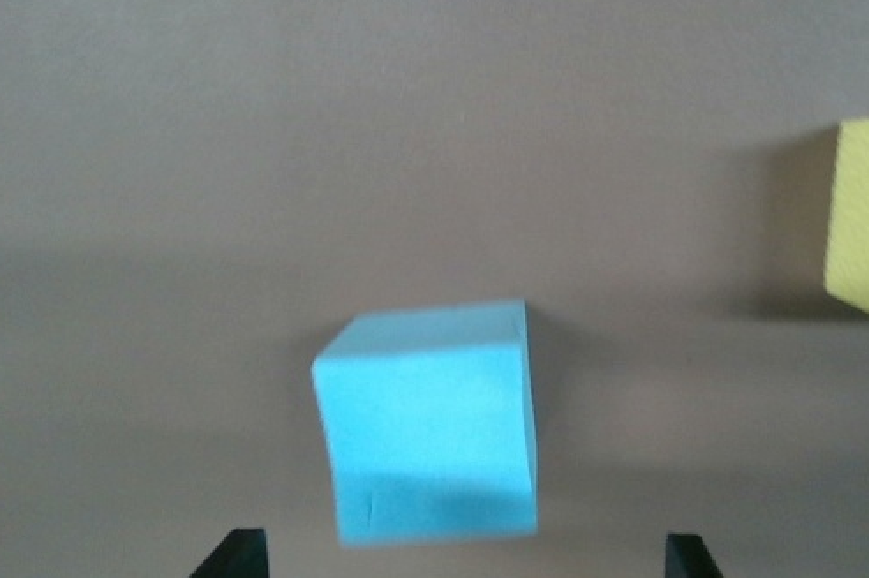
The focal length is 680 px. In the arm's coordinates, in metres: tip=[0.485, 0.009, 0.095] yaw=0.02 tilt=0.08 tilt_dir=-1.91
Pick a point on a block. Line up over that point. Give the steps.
Block: at (430, 422)
Where the gripper would land: (482, 485)
Gap right in the image ~ -0.015 m
Gap up in the image ~ 0.019 m
Image right, in the arm's axes = (cos(yaw), sin(yaw)) = (cos(0.02), sin(0.02)) = (1.000, 0.020)
Image up, in the arm's axes = (-sin(yaw), cos(yaw)) = (-0.020, 1.000)
Move = gap right * image right + gap up * image up = -0.015 * (1.000, 0.020) + 0.019 * (-0.020, 1.000) = (-0.015, 0.019) m
New position = tip + move = (0.485, 0.009) + (-0.015, 0.019) = (0.470, 0.028) m
Distance to move = sqrt((-0.015)**2 + 0.019**2) = 0.024 m
Lined up before moving (within 0.02 m)? 0.024 >= 0.02, so no
